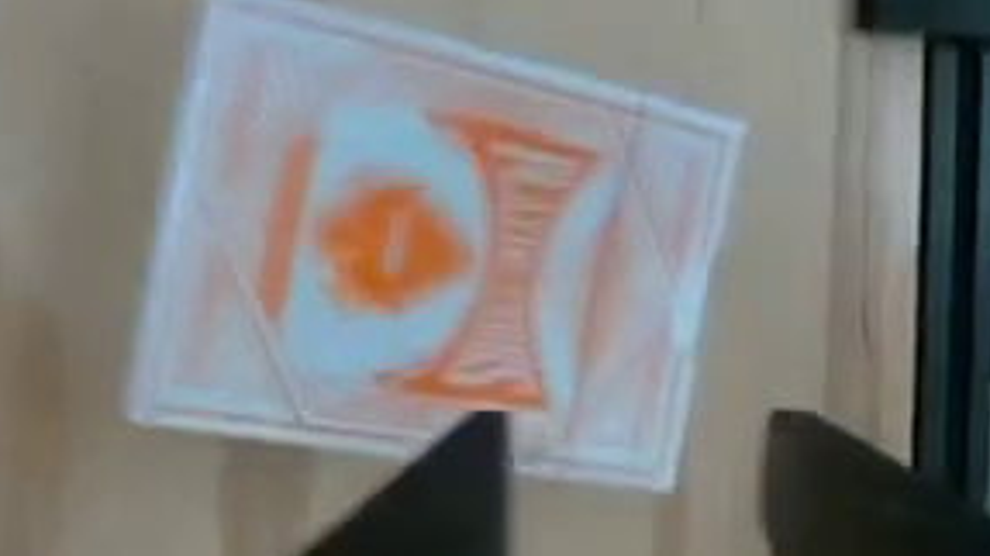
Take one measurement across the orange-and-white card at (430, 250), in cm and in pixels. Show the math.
Real size ≈ 9.1 cm
Edges: (162, 197), (703, 304)
Size in pixels = sqrt((703 - 162)^2 + (304 - 197)^2) = 551 px
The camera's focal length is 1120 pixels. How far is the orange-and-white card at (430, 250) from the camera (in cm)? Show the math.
Distance = focal length * real size / size in pixels = 1120 * 9.1 / 551 = 18.5 cm
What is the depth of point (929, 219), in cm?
23.7
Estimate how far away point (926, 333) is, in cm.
23.9
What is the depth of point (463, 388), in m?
0.179
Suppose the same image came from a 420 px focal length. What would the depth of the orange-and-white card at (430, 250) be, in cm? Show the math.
Distance = focal length * real size / size in pixels = 420 * 9.1 / 551 = 6.9 cm
